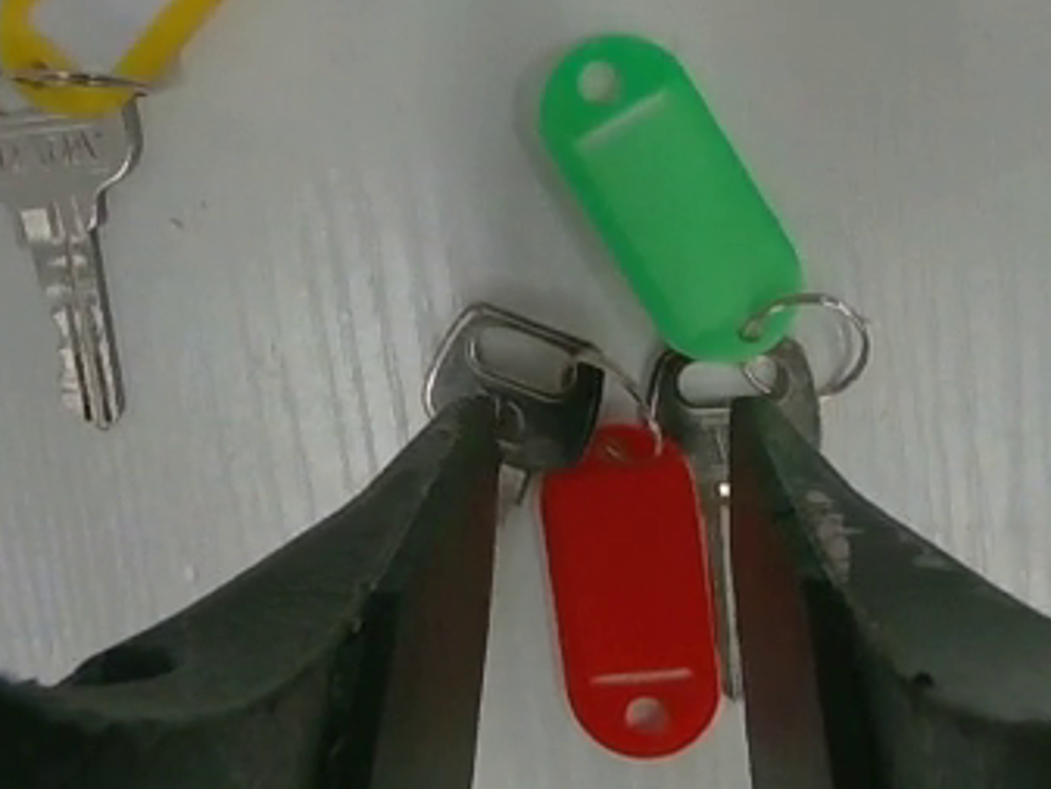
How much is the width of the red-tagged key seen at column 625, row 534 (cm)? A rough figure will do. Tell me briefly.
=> Around 2 centimetres, I'd say.
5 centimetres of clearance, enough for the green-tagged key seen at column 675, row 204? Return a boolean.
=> True
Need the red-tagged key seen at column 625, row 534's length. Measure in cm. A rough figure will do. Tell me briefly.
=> 5 centimetres.
